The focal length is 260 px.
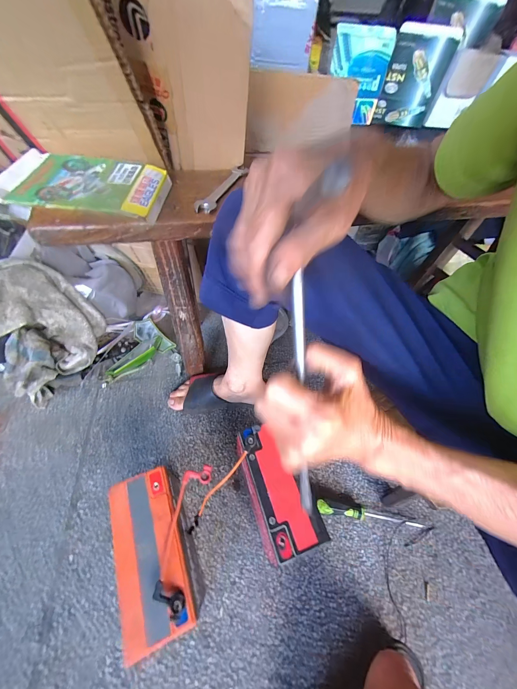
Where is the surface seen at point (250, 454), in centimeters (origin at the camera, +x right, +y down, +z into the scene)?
(-1.3, 17.1, 39.8)

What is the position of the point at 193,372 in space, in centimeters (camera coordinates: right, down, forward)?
(-15.7, 6.8, 61.9)

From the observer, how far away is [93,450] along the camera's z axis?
541 millimetres

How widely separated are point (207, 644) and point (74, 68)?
79.0 cm

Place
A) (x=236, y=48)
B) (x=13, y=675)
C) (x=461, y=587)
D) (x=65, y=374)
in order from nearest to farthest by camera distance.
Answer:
(x=236, y=48) < (x=13, y=675) < (x=461, y=587) < (x=65, y=374)

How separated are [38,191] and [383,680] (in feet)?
2.477

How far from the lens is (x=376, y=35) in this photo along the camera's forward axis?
0.538 meters

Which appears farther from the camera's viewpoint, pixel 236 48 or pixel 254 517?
pixel 254 517

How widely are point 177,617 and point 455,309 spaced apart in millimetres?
494

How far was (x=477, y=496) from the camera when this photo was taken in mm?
194

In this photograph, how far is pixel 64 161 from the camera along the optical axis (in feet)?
1.160

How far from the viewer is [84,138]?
362 mm

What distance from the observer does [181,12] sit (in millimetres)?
288

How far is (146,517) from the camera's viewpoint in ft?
1.130

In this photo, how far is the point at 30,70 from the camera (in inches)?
11.39

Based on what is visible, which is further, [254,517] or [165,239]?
[254,517]

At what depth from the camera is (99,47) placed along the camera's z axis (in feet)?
0.870

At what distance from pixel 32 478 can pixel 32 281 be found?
39.7 centimetres

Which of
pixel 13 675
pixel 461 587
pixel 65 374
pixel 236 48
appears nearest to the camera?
pixel 236 48

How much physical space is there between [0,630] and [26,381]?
0.396m

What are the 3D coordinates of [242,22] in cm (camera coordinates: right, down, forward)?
(-1.9, -37.2, 29.6)

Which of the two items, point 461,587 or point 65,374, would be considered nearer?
point 461,587

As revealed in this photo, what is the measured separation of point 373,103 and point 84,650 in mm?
1179
